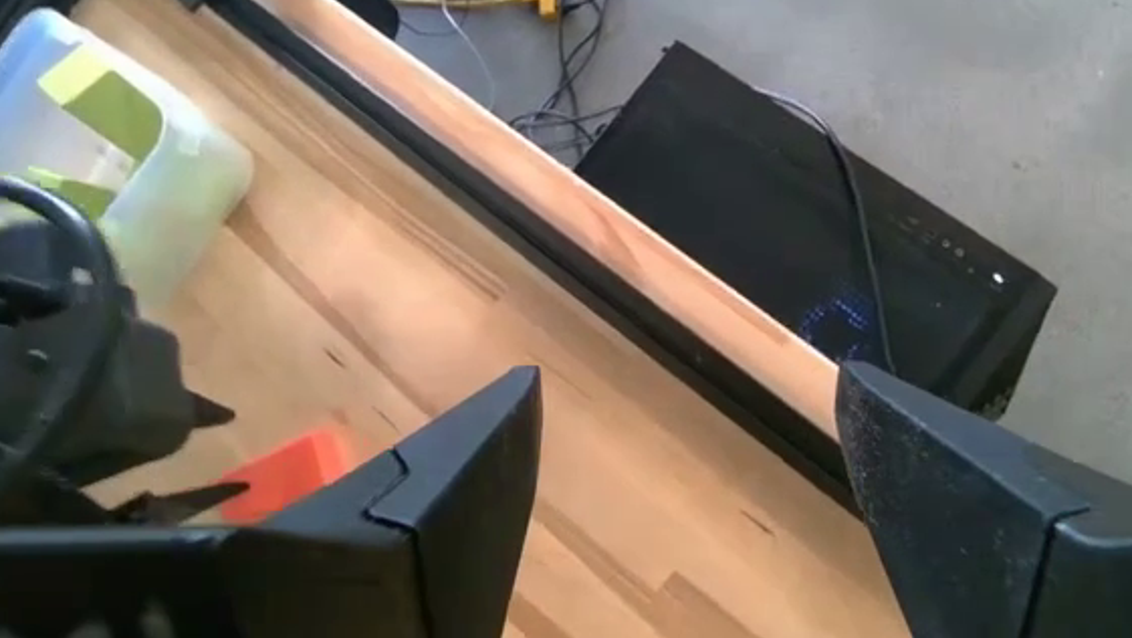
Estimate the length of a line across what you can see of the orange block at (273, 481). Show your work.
Actual size: about 7.5 cm
Opposite edges: (220, 509), (344, 445)
Size in the image = sqrt((344 - 220)^2 + (509 - 445)^2) = 140 px
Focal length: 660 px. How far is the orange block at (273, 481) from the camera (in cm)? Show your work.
Depth = focal length * actual size / size in the image = 660 * 7.5 / 140 = 35.4 cm
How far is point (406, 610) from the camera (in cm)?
5.8
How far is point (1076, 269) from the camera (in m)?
1.063
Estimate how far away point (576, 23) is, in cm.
134.2
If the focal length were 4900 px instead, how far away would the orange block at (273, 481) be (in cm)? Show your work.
Depth = focal length * actual size / size in the image = 4900 * 7.5 / 140 = 262.5 cm
